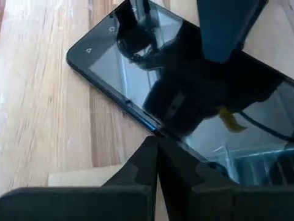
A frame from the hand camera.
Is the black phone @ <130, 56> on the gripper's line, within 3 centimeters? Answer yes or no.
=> No.
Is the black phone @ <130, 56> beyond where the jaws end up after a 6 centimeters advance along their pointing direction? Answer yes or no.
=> No.
